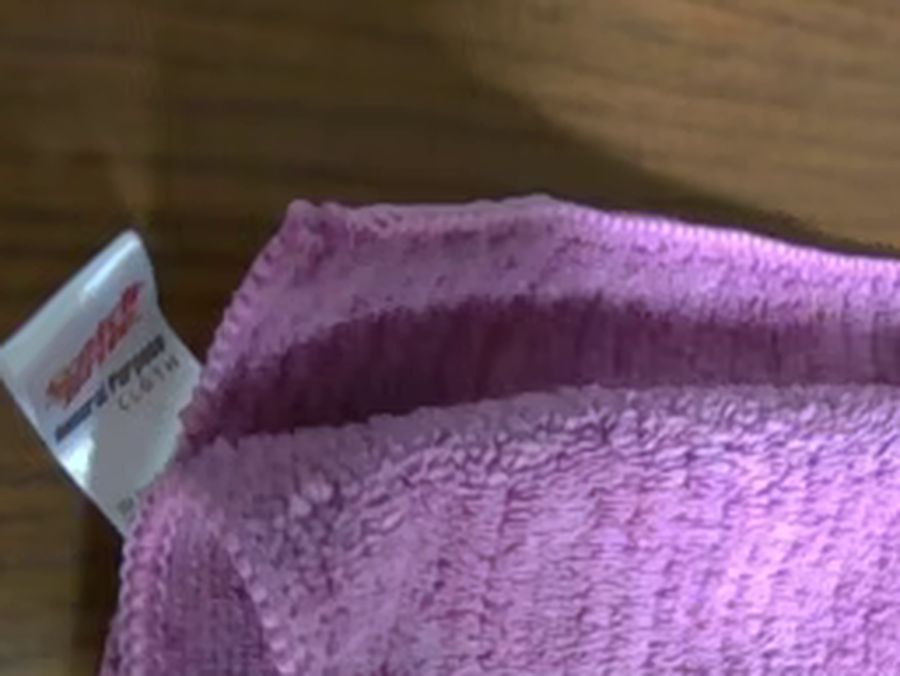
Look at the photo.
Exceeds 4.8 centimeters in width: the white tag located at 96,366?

no

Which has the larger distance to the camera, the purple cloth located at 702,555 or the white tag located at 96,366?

the purple cloth

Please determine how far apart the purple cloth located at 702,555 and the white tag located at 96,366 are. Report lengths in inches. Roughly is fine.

3 inches

